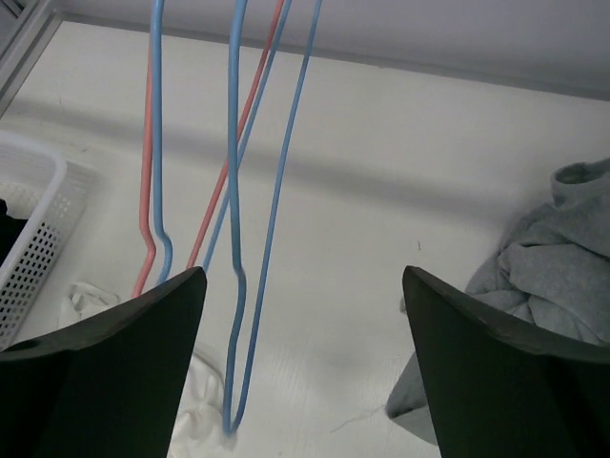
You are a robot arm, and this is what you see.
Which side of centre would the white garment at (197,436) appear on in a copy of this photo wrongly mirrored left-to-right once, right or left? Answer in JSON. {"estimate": "right"}
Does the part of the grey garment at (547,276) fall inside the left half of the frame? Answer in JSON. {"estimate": "no"}
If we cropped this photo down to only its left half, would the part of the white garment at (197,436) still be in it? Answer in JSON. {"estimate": "yes"}
